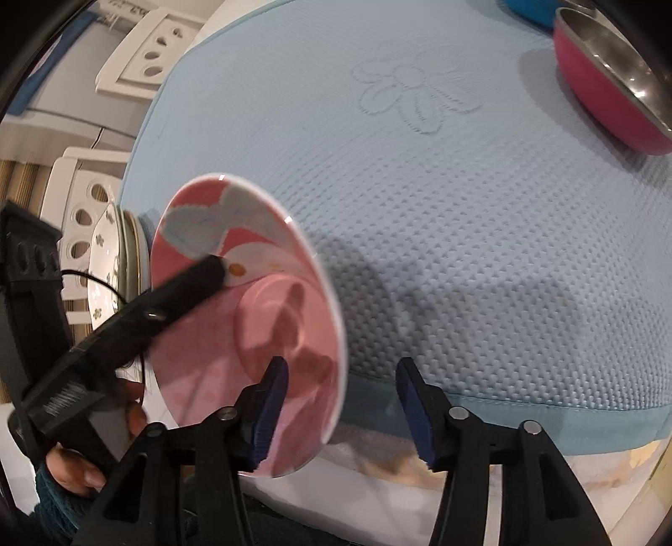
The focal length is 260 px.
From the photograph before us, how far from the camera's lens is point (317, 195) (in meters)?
0.15

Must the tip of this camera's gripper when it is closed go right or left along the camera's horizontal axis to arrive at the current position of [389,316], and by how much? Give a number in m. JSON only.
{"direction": "right", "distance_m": 0.027}

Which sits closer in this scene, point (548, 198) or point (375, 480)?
point (548, 198)

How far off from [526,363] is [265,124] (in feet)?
0.80

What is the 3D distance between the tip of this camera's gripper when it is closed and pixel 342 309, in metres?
0.04

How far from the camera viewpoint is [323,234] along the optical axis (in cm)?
15.3

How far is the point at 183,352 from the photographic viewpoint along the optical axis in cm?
15.0

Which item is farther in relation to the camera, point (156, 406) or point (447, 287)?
point (156, 406)

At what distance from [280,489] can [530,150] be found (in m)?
0.32

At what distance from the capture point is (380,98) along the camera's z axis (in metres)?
0.14

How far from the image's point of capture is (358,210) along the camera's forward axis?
0.472ft

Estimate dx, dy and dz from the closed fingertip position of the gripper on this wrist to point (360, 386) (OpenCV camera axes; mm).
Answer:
(12, 17, 17)

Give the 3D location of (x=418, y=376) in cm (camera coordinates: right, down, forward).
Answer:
(3.2, 3.2, 9.6)

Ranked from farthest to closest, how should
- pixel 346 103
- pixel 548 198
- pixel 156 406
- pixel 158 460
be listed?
pixel 156 406
pixel 346 103
pixel 548 198
pixel 158 460

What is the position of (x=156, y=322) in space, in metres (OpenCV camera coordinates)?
(-0.078, 0.011, 0.092)

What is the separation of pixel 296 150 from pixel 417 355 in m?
0.15

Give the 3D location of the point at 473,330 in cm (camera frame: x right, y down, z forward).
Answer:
(7.1, 1.8, 12.0)

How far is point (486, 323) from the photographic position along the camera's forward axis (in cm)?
11.8

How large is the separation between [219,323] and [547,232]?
0.21 meters

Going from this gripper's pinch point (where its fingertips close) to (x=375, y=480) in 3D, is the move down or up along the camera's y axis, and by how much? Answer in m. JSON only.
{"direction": "down", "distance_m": 0.090}

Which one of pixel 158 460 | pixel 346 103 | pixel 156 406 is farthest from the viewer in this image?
pixel 156 406

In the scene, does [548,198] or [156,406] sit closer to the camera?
[548,198]

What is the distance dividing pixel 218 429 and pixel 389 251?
0.12 meters

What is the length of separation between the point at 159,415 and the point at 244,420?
0.31 meters

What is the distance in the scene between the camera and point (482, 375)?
0.12m

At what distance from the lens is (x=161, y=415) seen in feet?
0.86

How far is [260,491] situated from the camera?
0.19 m
